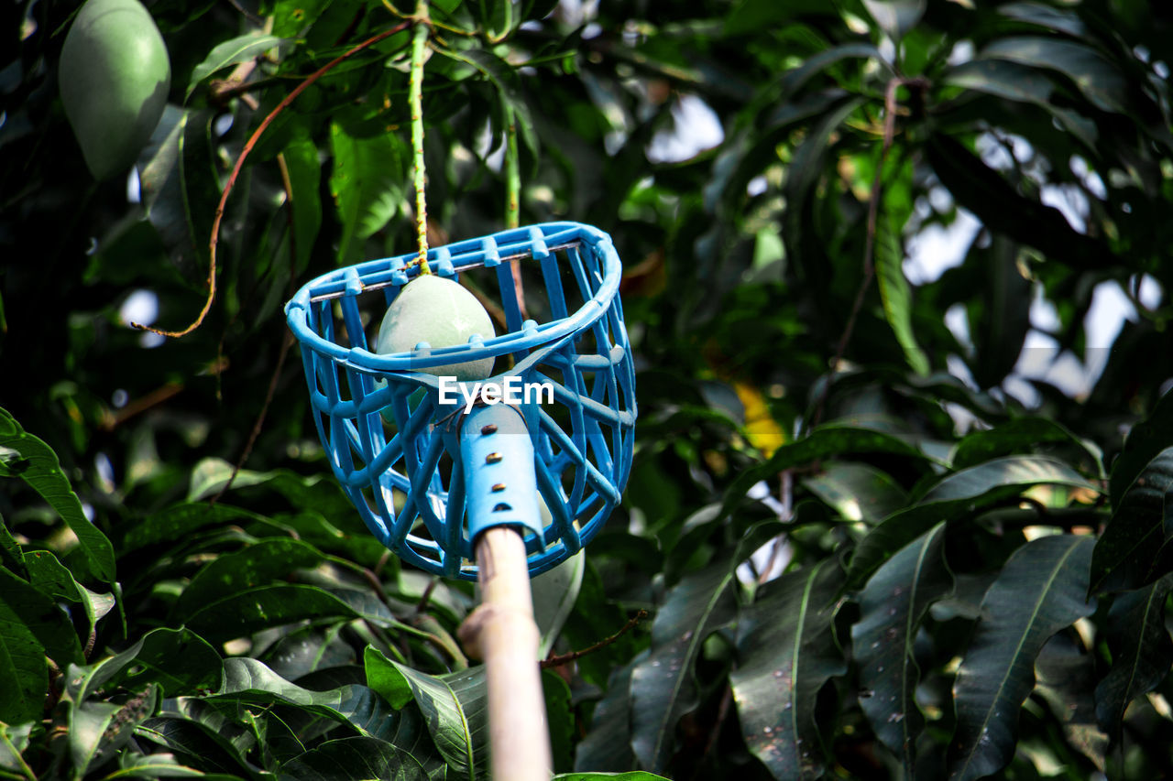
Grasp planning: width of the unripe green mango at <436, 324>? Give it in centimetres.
In reality, the unripe green mango at <436, 324> is 5.4 cm wide.
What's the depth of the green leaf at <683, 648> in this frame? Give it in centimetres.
The camera is separated from the green leaf at <683, 648> by 104.3 cm.
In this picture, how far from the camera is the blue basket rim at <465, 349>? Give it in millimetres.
The blue basket rim at <465, 349> has a depth from the camera of 702 mm.
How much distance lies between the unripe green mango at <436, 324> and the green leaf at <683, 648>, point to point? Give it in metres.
Between the unripe green mango at <436, 324> and the green leaf at <683, 648>, the distance is 0.393 m.
